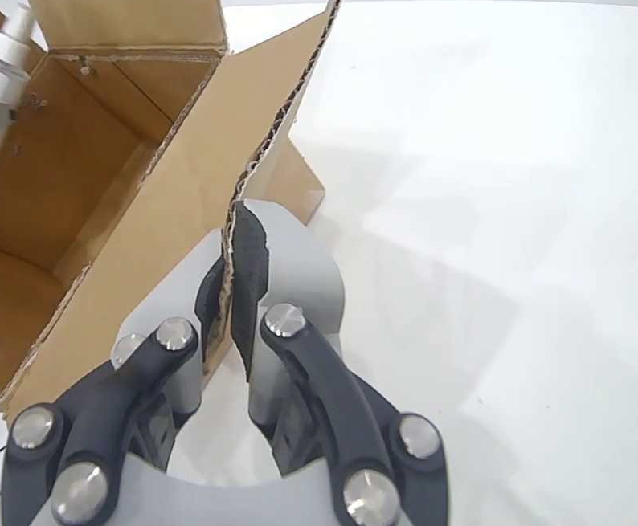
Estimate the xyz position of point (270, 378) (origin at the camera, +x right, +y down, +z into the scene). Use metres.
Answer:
(-0.011, 0.026, 0.088)

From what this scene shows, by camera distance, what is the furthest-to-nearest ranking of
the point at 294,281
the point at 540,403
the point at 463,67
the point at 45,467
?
the point at 463,67
the point at 540,403
the point at 294,281
the point at 45,467

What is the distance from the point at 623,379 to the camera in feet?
0.740

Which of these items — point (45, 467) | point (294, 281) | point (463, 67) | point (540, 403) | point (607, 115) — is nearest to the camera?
point (45, 467)

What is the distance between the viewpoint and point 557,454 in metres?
0.226

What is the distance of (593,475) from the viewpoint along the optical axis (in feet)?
0.711

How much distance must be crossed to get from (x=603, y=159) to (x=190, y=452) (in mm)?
355

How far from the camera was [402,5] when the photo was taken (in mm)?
381

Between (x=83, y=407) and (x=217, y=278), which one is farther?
(x=217, y=278)

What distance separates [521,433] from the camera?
23.5 centimetres

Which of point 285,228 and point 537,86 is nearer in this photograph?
point 285,228

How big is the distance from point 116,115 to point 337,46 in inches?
10.36

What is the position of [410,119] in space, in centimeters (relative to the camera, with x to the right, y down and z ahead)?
(7.5, -12.0, 33.4)

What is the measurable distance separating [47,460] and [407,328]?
0.796 ft

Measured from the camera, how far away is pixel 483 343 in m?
0.258

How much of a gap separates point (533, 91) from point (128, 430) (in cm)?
33.9

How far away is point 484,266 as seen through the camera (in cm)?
27.3

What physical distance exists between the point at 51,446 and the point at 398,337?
0.785 feet

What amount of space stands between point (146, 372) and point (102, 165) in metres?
0.451

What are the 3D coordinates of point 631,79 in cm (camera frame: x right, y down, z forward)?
(20.7, -12.0, 27.3)

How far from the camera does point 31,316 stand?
0.307 metres

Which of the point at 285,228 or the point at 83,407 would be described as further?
the point at 285,228

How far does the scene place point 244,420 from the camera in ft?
0.974
